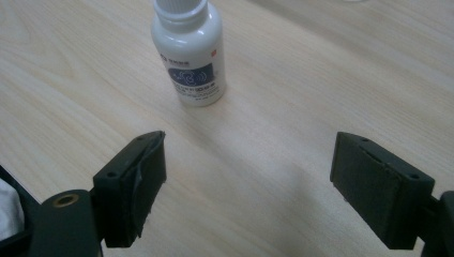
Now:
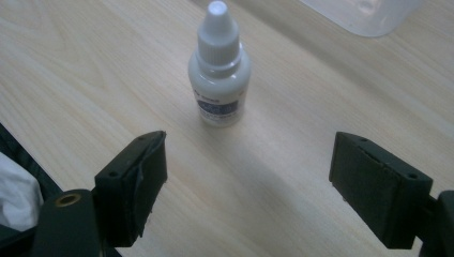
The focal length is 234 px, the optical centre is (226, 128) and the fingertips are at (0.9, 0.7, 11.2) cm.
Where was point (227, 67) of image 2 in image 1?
[190, 14]
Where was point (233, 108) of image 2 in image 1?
[210, 76]
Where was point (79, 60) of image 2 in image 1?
[45, 51]
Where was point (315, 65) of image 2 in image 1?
[300, 34]
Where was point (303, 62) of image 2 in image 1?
[287, 32]
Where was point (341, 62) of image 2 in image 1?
[328, 29]
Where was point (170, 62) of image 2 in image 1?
[144, 45]
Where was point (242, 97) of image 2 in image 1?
[217, 61]
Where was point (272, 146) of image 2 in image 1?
[261, 122]
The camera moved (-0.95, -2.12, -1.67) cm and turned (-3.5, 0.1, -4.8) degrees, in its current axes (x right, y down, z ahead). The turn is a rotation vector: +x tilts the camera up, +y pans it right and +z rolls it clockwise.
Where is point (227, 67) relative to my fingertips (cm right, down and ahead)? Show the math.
Same point in image 1: (190, 14)
Lens distortion: small
Corrected for the turn = (190, 14) rotated by (3.5, -0.1, 4.8) degrees = (199, -7)
Parallax in y = -7 − 67 = -74 px
Pixels from centre = -7 − 128 = -135 px
Depth = (focal length × move down − pixels from centre × move ahead) ÷ parallax = (234 × (-2.12) − (-135) × (-1.67)) ÷ (-74) = (-496.08 − 225.45) ÷ (-74) = -721.53 ÷ (-74) = 9.8 cm
Right of the camera = (x − centre x) × depth ÷ focal length = (227 − 226) × 9.8 ÷ 234 = 0.0 cm
Down from the camera = (y − centre y) × depth ÷ focal length = (67 − 128) × 9.8 ÷ 234 = -2.6 cm
Offset = (right, down, depth) − fingertips = (0.0, -2.6, 9.8) − (0.9, 0.7, 11.2) = (-0.9, -3.3, -1.4) cm
Is that point where the fingertips would close? no
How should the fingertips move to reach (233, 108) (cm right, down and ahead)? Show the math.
Same point in image 1: (210, 76)
Lens distortion: small
Corrected for the turn = (210, 76) rotated by (3.5, -0.1, 4.8) degrees = (214, 60)
Parallax in y = 60 − 108 = -48 px
Pixels from centre = 60 − 128 = -68 px
Depth = (focal length × move down − pixels from centre × move ahead) ÷ parallax = (234 × (-2.12) − (-68) × (-1.67)) ÷ (-48) = (-496.08 − 113.56) ÷ (-48) = -609.64 ÷ (-48) = 12.7 cm
Right of the camera = (x − centre x) × depth ÷ focal length = (233 − 226) × 12.7 ÷ 234 = 0.4 cm
Down from the camera = (y − centre y) × depth ÷ focal length = (108 − 128) × 12.7 ÷ 234 = -1.1 cm
Offset = (right, down, depth) − fingertips = (0.4, -1.1, 12.7) − (0.9, 0.7, 11.2) = (-0.5, -1.8, 1.5) cm
Is that point where the fingertips would close? no
